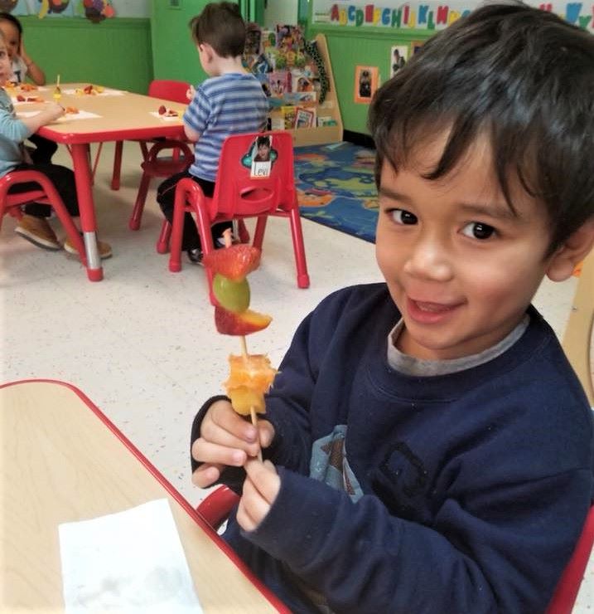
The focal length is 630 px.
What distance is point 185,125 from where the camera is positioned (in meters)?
2.76

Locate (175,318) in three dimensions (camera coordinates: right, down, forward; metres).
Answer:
(-0.50, 0.05, 2.55)

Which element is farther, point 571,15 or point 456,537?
point 571,15

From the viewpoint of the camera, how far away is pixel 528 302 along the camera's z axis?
707 mm

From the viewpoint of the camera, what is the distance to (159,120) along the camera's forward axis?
9.46 ft

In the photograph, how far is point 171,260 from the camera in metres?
2.97

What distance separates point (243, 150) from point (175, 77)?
368 cm

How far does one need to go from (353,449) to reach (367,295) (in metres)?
0.22

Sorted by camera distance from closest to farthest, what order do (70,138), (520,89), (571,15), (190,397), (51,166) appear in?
(520,89), (190,397), (70,138), (51,166), (571,15)

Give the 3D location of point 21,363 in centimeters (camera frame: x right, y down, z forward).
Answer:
(-96, 20, 219)

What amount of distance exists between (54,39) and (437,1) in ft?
11.0

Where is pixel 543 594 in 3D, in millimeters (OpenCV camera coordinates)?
(246, 286, 624)

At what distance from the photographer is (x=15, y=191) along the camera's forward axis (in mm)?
2801

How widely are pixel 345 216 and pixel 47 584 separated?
3.41 metres

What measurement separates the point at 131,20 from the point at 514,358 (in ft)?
20.1

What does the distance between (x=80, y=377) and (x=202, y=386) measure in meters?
0.42

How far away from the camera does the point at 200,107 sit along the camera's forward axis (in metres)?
2.70

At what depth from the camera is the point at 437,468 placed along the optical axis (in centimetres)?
73

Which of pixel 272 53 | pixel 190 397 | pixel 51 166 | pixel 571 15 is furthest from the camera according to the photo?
pixel 272 53

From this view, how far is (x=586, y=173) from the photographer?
0.63 m

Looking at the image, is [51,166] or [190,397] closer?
[190,397]

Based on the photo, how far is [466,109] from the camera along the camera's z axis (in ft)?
2.05

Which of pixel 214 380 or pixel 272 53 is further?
pixel 272 53
